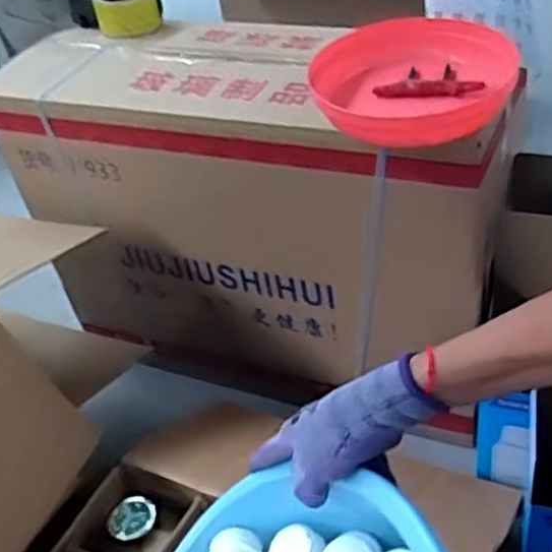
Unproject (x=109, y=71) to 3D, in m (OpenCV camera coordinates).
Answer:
(-0.236, -0.293, 1.019)

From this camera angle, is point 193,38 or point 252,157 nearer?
point 252,157

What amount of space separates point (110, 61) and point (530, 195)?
0.64 metres

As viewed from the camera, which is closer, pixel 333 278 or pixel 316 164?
pixel 316 164

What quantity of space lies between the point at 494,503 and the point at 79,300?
77.0cm

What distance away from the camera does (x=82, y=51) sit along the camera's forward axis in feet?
3.56

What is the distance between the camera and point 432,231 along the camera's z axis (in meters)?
0.85

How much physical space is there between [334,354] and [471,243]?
29.8 cm

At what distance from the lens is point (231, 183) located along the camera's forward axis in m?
0.92

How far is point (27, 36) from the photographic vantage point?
2.27 m

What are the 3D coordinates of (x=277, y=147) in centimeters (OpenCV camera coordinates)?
(0.2, -15.6, 85.0)

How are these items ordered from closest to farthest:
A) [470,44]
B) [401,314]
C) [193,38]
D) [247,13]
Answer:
[470,44] → [401,314] → [193,38] → [247,13]

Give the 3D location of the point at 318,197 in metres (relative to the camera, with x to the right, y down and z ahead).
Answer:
(0.054, -0.098, 0.869)

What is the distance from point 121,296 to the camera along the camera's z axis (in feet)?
3.97

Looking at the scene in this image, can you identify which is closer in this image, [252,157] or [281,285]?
[252,157]

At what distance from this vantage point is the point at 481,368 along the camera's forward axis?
44.6cm

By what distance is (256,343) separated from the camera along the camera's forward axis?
1138mm

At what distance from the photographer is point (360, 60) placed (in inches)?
32.87

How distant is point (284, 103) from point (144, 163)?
0.22 m

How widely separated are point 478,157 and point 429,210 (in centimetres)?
9.9

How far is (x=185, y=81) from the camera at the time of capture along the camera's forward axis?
37.90 inches

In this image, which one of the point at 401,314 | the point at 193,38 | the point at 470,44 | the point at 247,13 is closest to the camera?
the point at 470,44

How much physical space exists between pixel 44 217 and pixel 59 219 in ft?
0.10
